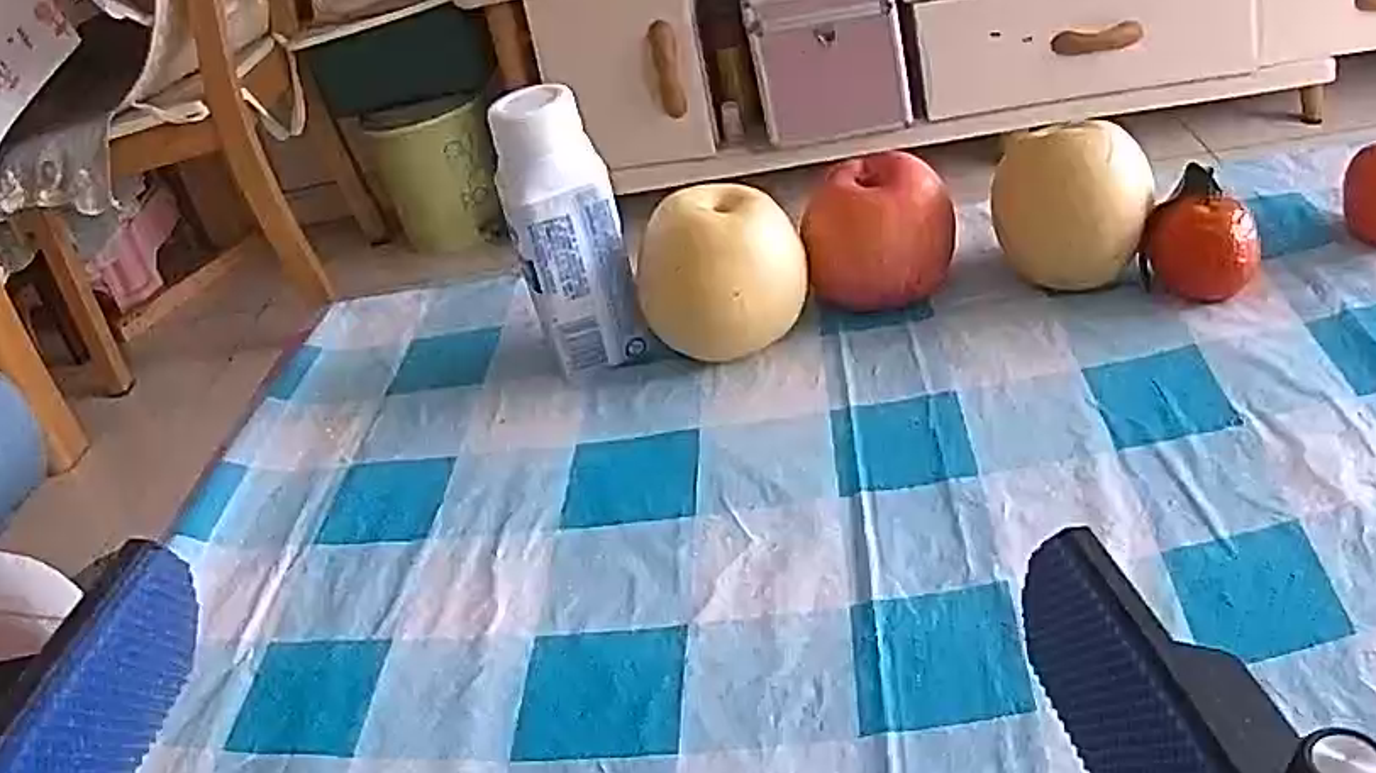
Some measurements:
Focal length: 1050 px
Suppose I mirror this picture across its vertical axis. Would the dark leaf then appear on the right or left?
left
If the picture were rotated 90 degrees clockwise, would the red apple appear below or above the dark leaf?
above
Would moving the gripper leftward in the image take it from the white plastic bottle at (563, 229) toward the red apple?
no
